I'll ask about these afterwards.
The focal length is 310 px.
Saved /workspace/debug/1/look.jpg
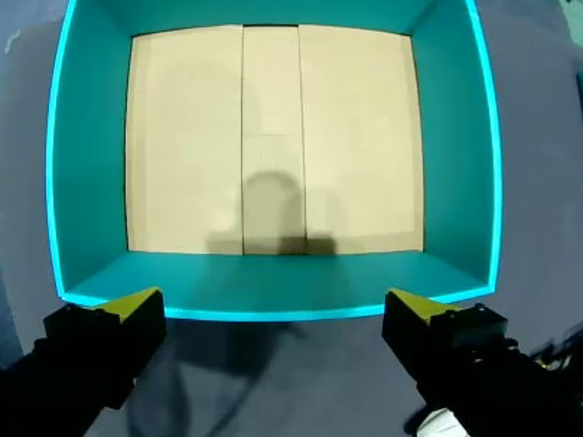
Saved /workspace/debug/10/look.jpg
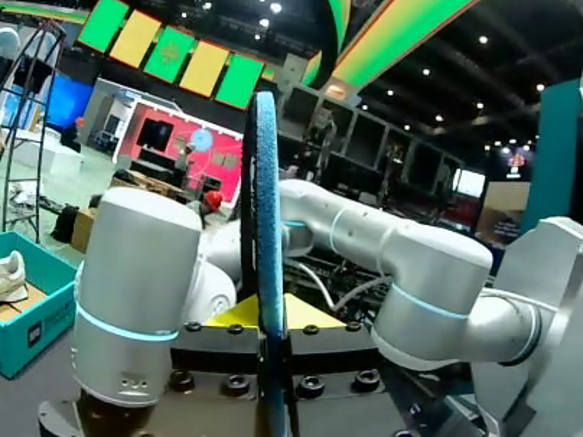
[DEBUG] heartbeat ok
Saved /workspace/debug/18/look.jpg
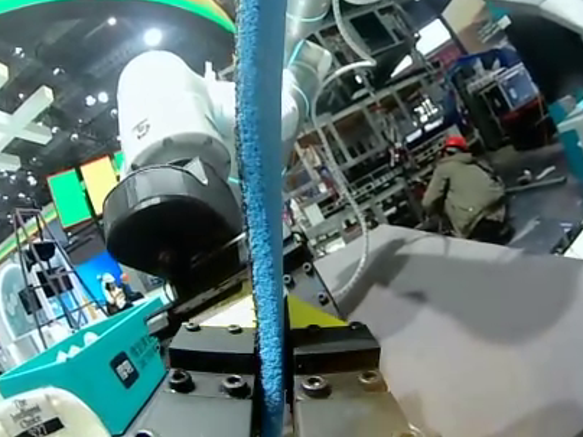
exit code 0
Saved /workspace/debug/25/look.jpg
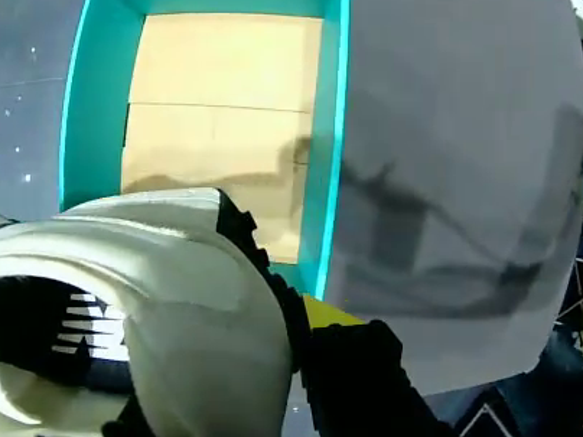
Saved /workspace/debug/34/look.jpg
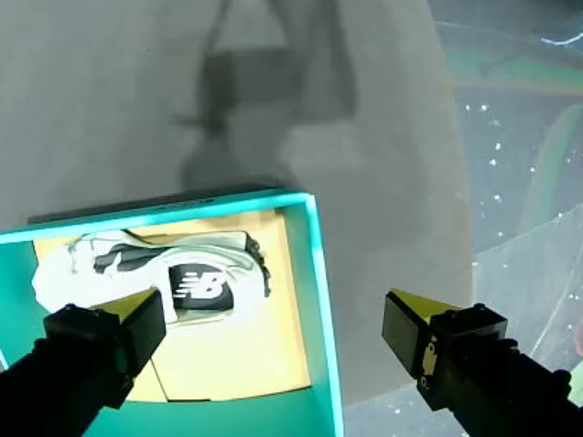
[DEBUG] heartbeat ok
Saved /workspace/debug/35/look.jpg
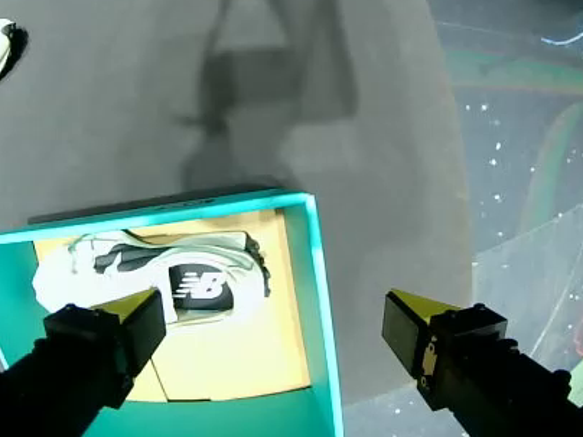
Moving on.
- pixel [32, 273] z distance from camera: 304mm
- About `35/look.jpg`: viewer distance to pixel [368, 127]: 376mm
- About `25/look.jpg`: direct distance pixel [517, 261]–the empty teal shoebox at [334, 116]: 465mm
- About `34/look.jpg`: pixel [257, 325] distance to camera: 376mm
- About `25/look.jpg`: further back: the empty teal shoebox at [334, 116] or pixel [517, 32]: pixel [517, 32]
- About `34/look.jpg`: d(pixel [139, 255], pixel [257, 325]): 177mm
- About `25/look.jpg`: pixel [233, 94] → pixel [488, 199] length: 431mm
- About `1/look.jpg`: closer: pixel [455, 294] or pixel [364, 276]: pixel [455, 294]
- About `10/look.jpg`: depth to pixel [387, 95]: 6596mm
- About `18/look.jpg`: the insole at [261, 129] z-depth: 61mm
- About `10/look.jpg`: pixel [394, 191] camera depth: 2588mm
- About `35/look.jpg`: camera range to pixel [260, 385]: 386mm
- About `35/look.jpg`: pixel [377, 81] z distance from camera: 370mm
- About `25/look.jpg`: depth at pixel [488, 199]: 429mm
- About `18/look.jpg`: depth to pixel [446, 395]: 197mm
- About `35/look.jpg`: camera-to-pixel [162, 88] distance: 328mm
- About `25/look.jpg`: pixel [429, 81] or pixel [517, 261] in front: pixel [429, 81]
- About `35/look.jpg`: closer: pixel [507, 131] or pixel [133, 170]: pixel [133, 170]
